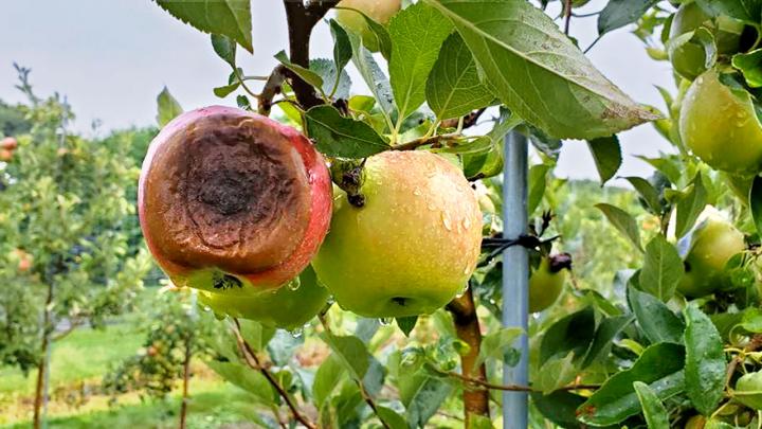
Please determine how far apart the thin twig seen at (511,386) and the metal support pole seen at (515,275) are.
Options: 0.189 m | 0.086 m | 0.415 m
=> 0.086 m
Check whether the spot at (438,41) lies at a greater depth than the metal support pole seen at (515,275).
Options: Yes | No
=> No
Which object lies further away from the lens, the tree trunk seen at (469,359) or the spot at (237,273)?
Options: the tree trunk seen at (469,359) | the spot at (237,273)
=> the tree trunk seen at (469,359)
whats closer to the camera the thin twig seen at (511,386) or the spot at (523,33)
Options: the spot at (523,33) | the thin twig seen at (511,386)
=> the spot at (523,33)
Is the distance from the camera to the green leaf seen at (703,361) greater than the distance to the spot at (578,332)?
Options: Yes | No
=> No
